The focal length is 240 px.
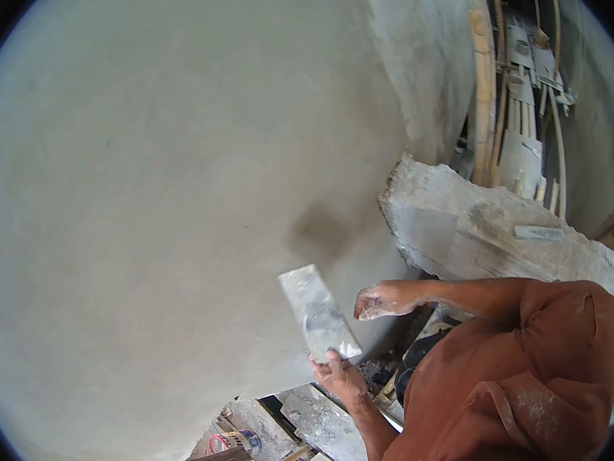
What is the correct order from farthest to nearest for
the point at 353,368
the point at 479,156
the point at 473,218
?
the point at 479,156, the point at 473,218, the point at 353,368

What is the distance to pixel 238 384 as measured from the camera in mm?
512

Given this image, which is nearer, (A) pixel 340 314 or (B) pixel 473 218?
(A) pixel 340 314

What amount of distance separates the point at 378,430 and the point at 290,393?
1.413 meters

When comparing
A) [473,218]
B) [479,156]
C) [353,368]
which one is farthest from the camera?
[479,156]

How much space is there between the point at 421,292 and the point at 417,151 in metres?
0.586

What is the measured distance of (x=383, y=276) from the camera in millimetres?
979

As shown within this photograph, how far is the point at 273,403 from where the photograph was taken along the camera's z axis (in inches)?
57.14

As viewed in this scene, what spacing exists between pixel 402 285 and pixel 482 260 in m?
0.409

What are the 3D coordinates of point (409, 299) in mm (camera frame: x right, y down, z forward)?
(179, 119, 374)

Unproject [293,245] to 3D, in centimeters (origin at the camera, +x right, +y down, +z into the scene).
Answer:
(-2.7, 2.8, 46.5)

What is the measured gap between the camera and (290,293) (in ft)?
1.252

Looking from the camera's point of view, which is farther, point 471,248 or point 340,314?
point 471,248

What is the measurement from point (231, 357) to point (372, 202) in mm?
535

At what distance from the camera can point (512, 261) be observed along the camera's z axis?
473 mm

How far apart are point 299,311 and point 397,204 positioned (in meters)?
0.456

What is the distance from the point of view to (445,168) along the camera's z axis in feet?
2.028

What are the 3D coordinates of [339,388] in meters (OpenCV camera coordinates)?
(0.060, 0.291, 0.363)

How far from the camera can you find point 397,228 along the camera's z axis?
806 millimetres

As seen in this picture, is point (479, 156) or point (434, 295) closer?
point (434, 295)

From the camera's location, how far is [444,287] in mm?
358

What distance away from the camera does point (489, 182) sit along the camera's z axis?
1088mm

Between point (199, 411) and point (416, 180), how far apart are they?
88.5cm
